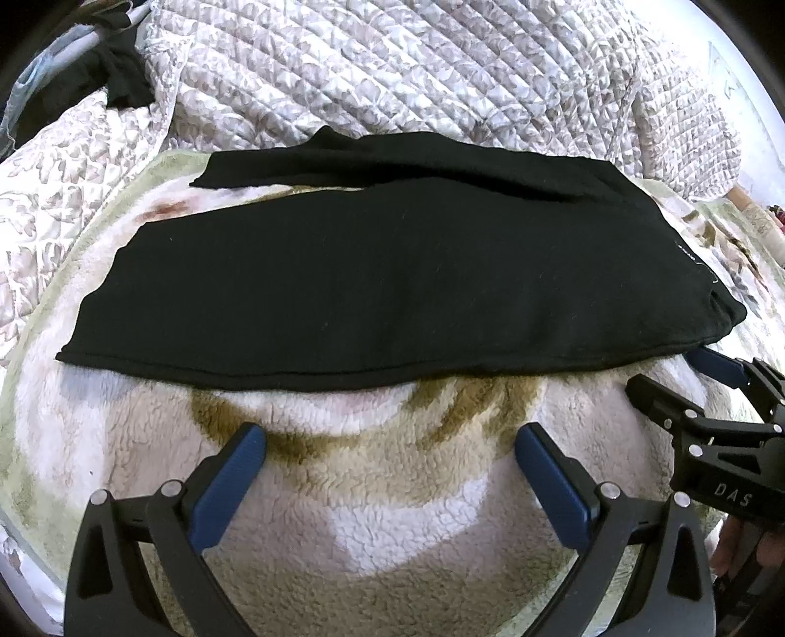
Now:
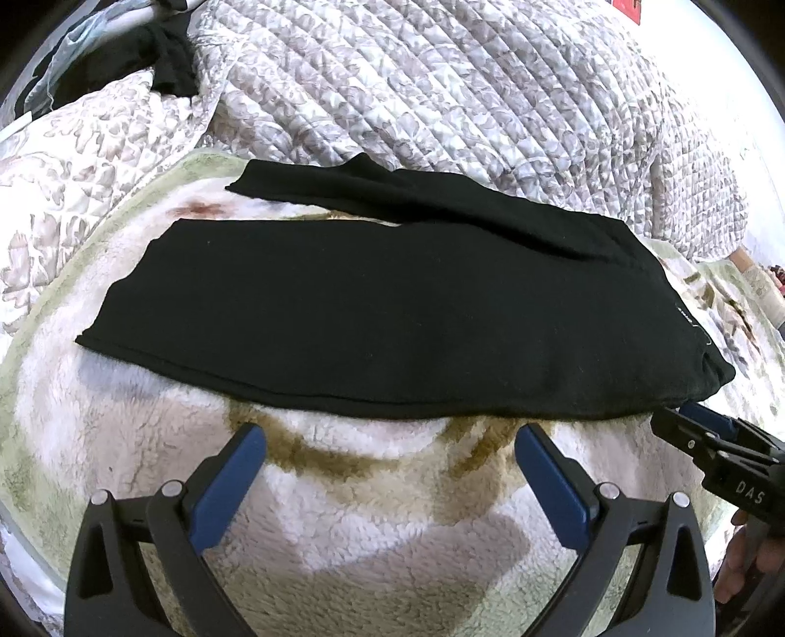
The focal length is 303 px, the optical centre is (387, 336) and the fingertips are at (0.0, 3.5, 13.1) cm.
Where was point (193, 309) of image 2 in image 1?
[155, 306]
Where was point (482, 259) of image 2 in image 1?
[453, 210]
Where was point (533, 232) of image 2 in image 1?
[513, 179]
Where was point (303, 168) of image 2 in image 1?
[266, 151]
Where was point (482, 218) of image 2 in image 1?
[456, 170]
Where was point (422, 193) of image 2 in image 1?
[390, 154]
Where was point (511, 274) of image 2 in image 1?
[487, 221]
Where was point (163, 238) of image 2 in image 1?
[130, 244]
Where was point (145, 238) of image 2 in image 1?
[114, 248]
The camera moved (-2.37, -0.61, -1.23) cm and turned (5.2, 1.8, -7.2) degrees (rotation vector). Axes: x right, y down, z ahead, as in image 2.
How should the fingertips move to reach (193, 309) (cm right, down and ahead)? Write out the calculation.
Same point in image 1: (155, 306)
Lens distortion: too large to triangulate
Estimated depth: about 14.2 cm
Right of the camera: about -10.8 cm
Down from the camera: about -1.5 cm
Offset = (right, down, depth) - fingertips = (-10.8, -1.5, 14.2) - (0.0, 3.5, 13.1) = (-10.8, -5.0, 1.1) cm
Is that point where the fingertips would close? no
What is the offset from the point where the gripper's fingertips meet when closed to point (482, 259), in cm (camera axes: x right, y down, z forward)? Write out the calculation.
Same point in image 1: (453, 210)
Lens distortion: small
Without the rotation = (453, 210) rotated by (-5.2, -1.8, 7.2) degrees = (454, 250)
Disparity in x = 454 - 482 = -28 px
Pixels from centre = 454 - 387 = 67 px
Depth = (focal length * move right - pixels from centre * move ahead) / disparity = (303 * (-2.37) - 67 * (-1.23)) / (-28) = (-718.11 - (-82.41)) / (-28) = -635.7 / (-28) = 22.7 cm
Right of the camera: about 7.5 cm
Down from the camera: about -6.1 cm
Offset = (right, down, depth) - fingertips = (7.5, -6.1, 22.7) - (0.0, 3.5, 13.1) = (7.5, -9.6, 9.6) cm
Is that point where the fingertips would close? no
